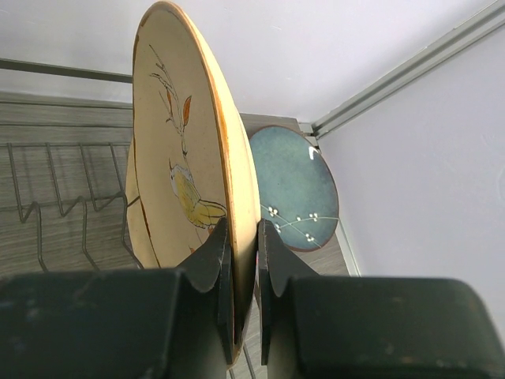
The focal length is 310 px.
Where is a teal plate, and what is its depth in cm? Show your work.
Position in the image: (298, 197)
Edges: (287, 128), (306, 250)
Span in the image = sqrt((306 - 287)^2 + (250 - 128)^2) = 123 px
Physical span ≈ 21.1 cm
Depth = focal length * physical span / span in the image = 310 * 21.1 / 123 = 53.2 cm
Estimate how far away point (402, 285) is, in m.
0.033
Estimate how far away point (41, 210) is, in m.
0.295
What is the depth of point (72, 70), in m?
0.316
